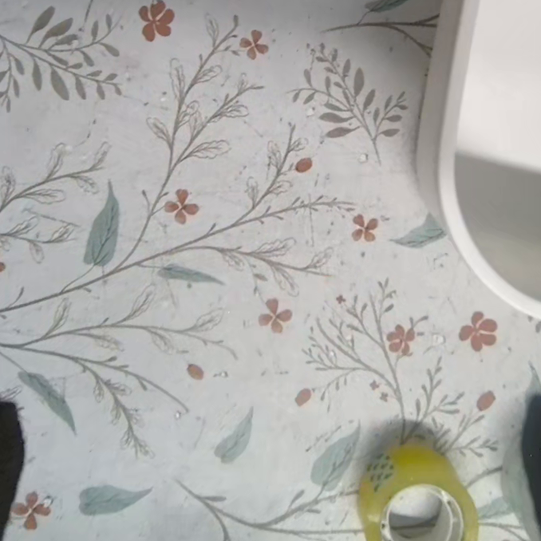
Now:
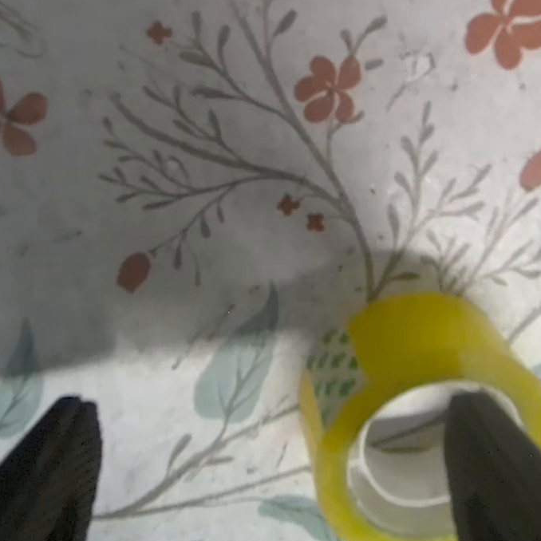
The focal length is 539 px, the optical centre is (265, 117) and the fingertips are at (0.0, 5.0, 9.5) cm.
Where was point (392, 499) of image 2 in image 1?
out of view
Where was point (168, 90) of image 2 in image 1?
[338, 322]
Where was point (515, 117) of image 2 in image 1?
[477, 373]
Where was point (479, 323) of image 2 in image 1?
[451, 471]
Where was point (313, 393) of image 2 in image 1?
[369, 481]
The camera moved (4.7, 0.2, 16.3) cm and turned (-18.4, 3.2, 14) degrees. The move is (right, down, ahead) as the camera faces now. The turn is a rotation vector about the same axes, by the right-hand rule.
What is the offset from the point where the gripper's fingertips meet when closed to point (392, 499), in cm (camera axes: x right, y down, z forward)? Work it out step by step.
Match in image 1: out of view, so can't triangulate
Depth ≈ 11.1 cm
Right of the camera ≈ 2.6 cm
Down from the camera ≈ 7.4 cm
From the fingertips = (right, down, depth) − fingertips = (2.6, 7.4, 11.1) − (0.0, 5.0, 9.5) = (2.6, 2.4, 1.6) cm
Between the fingers? no
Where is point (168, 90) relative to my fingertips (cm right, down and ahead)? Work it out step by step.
Match in image 1: (338, 322)
Lens distortion: small
Corrected for the turn = (338, 322) rotated by (18.4, -3.2, -14) degrees = (328, 122)
Shift in x = 328 − 168 = 160 px
Pixels from centre = 328 − 265 = 63 px
Depth = (focal length × move right − pixels from centre × move ahead) / shift = (539 × 4.7 − 63 × 16.3) / 160 = (2533.3 − 1026.9) / 160 = 1506.4 / 160 = 9.4 cm
Right of the camera = (x − centre x) × depth / focal length = (168 − 265) × 9.4 / 539 = -1.7 cm
Down from the camera = (y − centre y) × depth / focal length = (90 − 117) × 9.4 / 539 = -0.5 cm
From the fingertips = (right, down, depth) − fingertips = (-1.7, -0.5, 9.4) − (0.0, 5.0, 9.5) = (-1.7, -5.5, -0.1) cm
Between the fingers? no
